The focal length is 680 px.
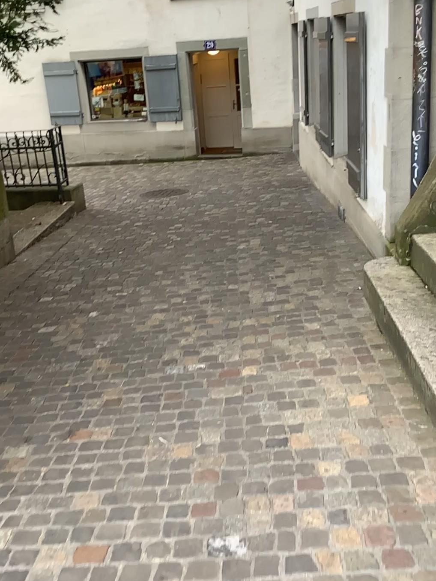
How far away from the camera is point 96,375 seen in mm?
3704

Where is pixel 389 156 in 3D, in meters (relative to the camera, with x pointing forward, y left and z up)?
(4.58, -1.15, 0.90)

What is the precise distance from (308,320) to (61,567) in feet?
7.48

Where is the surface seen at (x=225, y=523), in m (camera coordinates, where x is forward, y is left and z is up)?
(2.39, -0.02, -0.79)

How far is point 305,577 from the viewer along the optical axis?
6.92 feet

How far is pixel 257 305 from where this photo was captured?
455 cm

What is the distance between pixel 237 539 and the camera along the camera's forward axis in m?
2.31

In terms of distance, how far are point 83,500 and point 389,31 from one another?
3.43 meters

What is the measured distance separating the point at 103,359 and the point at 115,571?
179cm

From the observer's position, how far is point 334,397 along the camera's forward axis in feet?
10.4

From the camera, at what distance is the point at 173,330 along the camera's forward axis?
425 cm

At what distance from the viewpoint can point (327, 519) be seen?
2.35 m

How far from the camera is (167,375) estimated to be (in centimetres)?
362

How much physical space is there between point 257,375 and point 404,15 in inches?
97.4

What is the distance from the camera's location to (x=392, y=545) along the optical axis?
86.5 inches

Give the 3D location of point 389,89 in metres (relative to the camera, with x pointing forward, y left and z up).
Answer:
(4.47, -1.14, 1.33)

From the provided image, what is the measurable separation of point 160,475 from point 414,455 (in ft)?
3.20
